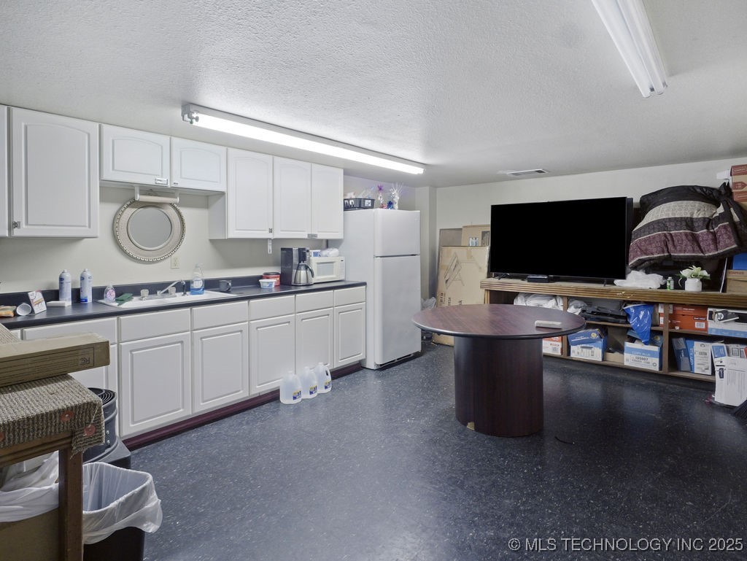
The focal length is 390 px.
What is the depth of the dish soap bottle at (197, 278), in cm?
305.8
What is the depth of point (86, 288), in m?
2.688
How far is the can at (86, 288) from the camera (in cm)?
272.8
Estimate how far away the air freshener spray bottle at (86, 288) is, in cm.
272.8
